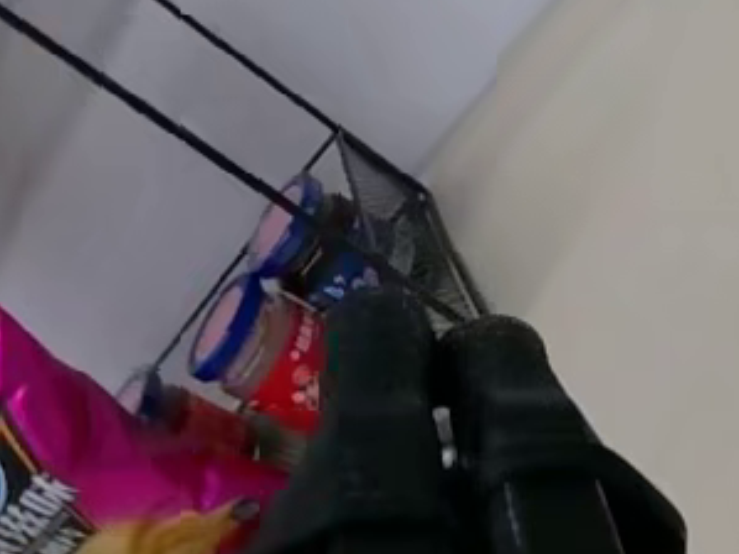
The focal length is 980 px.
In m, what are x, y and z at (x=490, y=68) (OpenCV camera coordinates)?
(0.073, -0.126, 0.599)

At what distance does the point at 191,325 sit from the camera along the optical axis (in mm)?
646

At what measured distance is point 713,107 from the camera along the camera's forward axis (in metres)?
0.388

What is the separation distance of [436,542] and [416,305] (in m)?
0.039

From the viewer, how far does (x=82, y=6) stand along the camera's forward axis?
559 mm

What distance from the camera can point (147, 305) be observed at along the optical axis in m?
0.644

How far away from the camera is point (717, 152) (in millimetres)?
369

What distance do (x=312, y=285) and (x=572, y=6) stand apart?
0.229 meters

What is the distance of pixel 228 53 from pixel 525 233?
0.208m

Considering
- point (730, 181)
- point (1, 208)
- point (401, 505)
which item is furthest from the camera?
point (1, 208)

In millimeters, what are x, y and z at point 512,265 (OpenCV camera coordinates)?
(64, -4, 447)

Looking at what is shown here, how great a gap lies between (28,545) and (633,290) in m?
0.302

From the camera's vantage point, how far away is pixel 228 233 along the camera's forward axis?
62.7 cm

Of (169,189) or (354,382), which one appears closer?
(354,382)

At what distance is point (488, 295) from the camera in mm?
448

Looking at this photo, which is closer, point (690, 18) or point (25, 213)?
point (690, 18)

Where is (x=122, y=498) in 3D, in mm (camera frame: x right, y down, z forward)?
(-116, 104, 449)

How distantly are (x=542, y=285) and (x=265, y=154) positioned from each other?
25.0cm

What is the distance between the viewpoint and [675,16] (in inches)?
17.98

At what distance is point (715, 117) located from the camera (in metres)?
0.383

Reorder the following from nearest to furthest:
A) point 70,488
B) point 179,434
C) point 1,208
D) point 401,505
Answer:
point 401,505
point 70,488
point 179,434
point 1,208

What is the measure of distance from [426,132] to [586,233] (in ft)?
0.708

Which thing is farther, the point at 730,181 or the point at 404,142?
the point at 404,142
